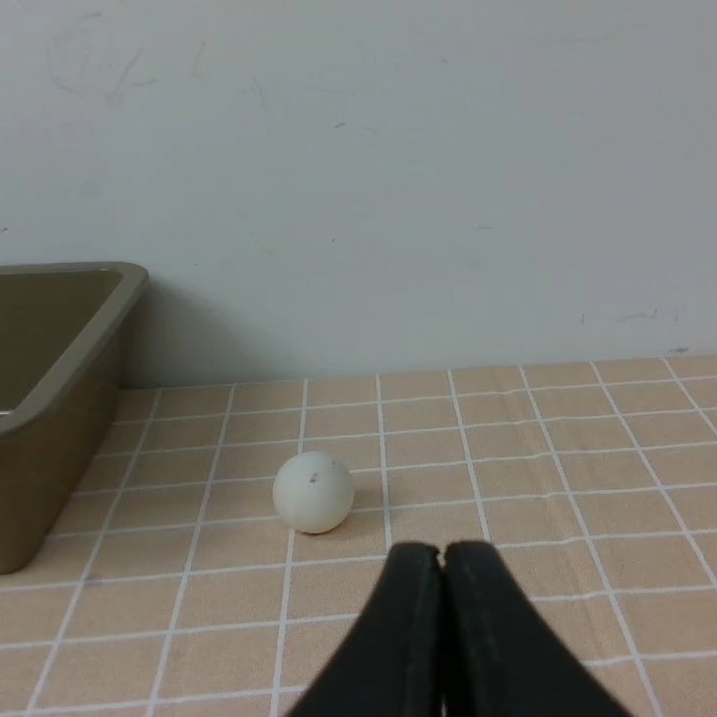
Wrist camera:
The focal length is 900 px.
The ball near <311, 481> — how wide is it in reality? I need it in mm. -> About 38 mm, judging by the image.
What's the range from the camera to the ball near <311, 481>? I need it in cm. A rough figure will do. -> It's about 42 cm away.
